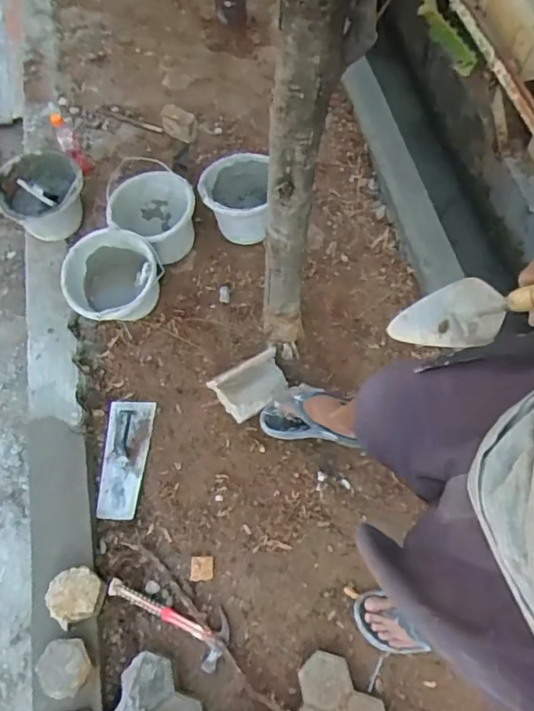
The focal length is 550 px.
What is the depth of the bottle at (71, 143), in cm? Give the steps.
Opposite edges: (51, 113), (87, 174)
Real size: about 22.1 cm
Size in the image = sqrt((87 - 51)^2 + (174 - 113)^2) = 71 px
Distance from the camera = focal length * real size / size in the image = 550 * 22.1 / 71 = 171.2 cm
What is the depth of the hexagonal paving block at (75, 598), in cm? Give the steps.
Opposite edges: (48, 611), (104, 581)
Real size: about 13.2 cm
Size in the image = sqrt((104 - 48)^2 + (611 - 581)^2) = 64 px
Distance from the camera = focal length * real size / size in the image = 550 * 13.2 / 64 = 113.4 cm
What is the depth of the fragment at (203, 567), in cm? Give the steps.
Opposite edges: (201, 556), (201, 581)
Real size: about 5.9 cm
Size in the image = 581 - 556 = 25 px
Distance from the camera = focal length * real size / size in the image = 550 * 5.9 / 25 = 129.8 cm
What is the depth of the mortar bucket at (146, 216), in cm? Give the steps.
Opposite edges: (163, 170), (163, 266)
Real size: about 27.0 cm
Size in the image = 266 - 170 = 96 px
Distance from the camera = focal length * real size / size in the image = 550 * 27.0 / 96 = 154.7 cm
